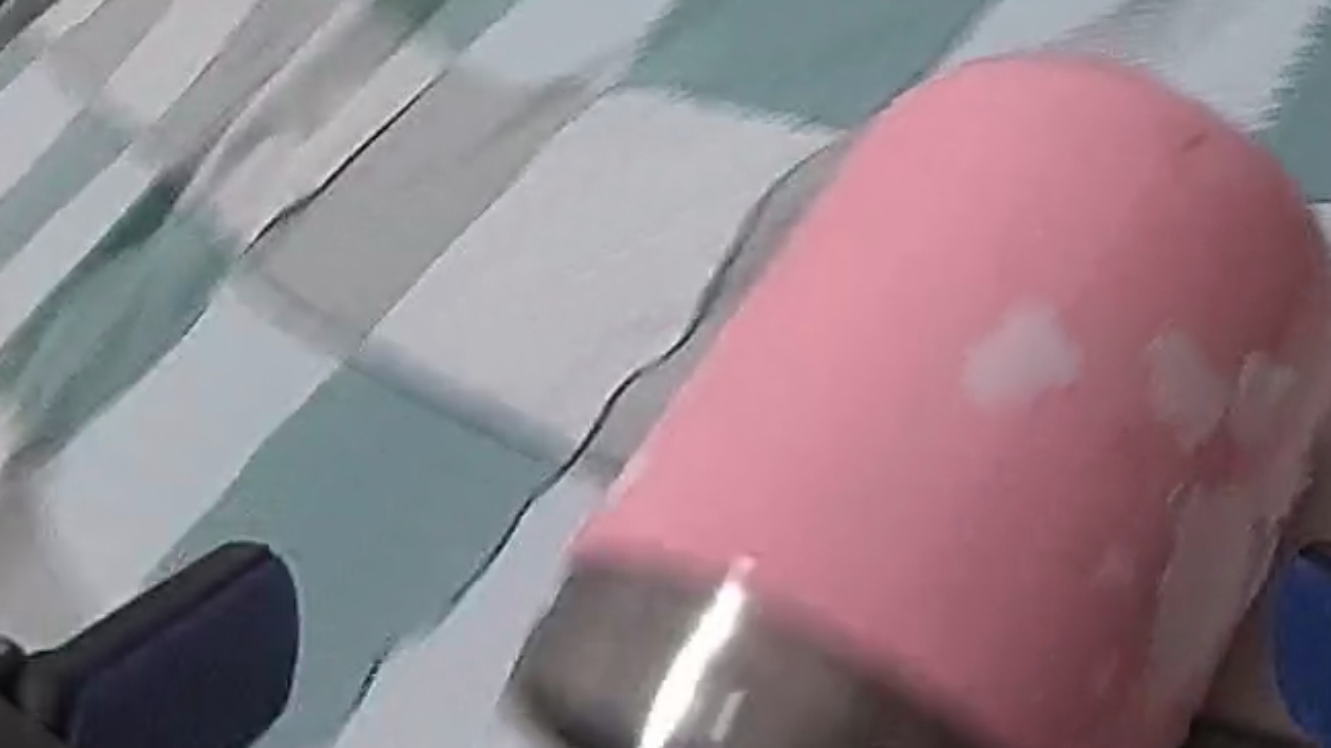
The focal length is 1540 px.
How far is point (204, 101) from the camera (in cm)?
57.8
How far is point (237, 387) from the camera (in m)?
0.401
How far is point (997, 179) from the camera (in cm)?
18.2
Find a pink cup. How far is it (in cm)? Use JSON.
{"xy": [902, 609], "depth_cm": 14.8}
